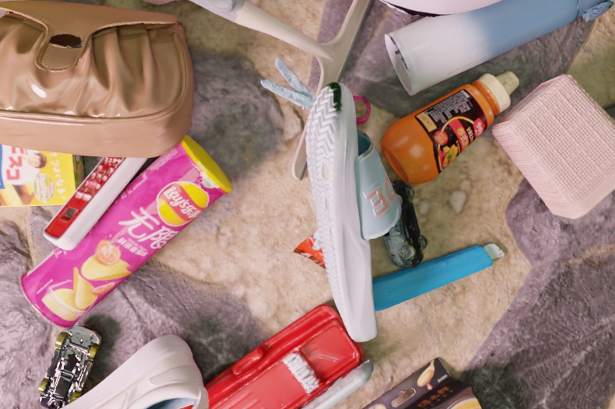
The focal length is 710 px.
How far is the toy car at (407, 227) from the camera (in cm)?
71.6
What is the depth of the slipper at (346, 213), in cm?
65.6
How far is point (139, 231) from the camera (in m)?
0.653
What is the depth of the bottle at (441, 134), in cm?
69.8
